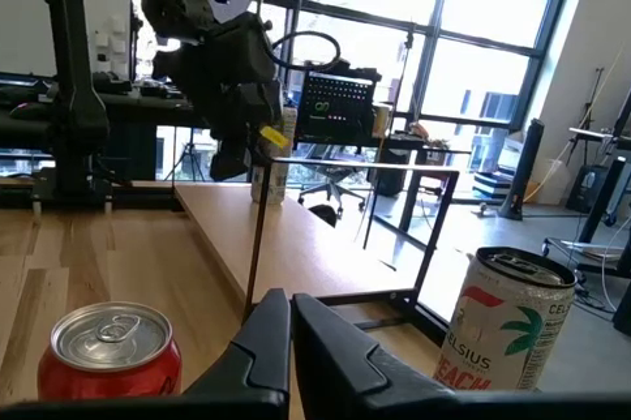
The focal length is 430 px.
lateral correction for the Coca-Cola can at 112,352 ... 2.9 in left
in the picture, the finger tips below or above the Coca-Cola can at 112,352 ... above
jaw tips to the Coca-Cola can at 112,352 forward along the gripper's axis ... 2.3 in
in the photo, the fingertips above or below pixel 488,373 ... above
